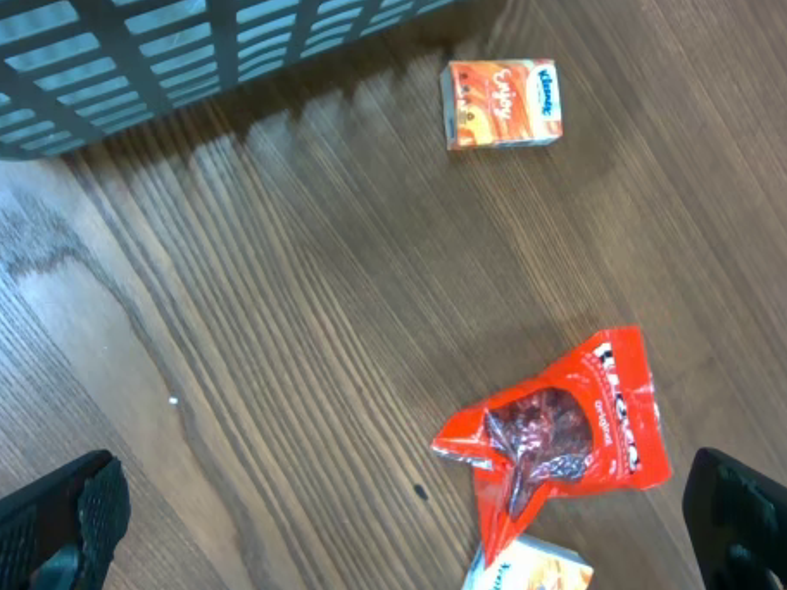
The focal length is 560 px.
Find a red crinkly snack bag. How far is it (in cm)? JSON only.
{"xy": [561, 439], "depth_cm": 34.6}
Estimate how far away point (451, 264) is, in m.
0.38
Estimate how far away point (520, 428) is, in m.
0.34
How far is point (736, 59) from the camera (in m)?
0.43
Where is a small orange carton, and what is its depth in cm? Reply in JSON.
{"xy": [503, 114], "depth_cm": 35.7}
